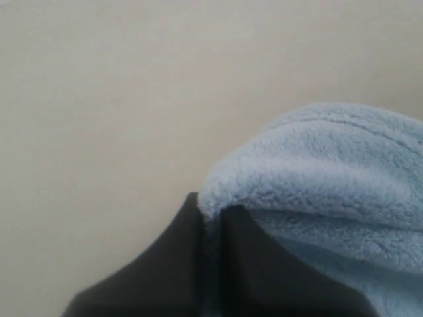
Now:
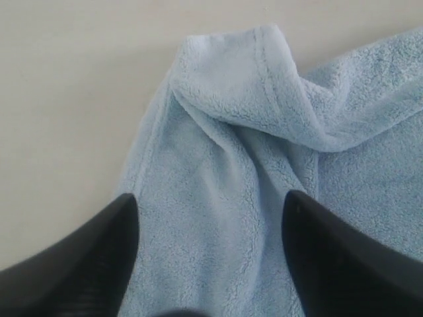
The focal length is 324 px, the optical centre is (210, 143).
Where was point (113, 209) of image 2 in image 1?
on the gripper
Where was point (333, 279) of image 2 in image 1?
on the gripper
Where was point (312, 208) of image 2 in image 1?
on the gripper
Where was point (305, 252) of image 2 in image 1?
on the gripper
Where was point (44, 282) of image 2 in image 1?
on the gripper
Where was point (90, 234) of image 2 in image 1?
on the gripper
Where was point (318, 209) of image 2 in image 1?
on the gripper
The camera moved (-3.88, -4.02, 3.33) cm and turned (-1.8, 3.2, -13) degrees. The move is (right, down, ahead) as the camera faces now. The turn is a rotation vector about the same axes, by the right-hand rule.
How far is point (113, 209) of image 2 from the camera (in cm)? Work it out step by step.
Match in image 1: it moves with the camera, so can't triangulate
Estimated depth ≈ 10.2 cm
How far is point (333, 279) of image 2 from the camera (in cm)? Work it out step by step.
Match in image 1: it moves with the camera, so can't triangulate
Estimated depth ≈ 8.0 cm
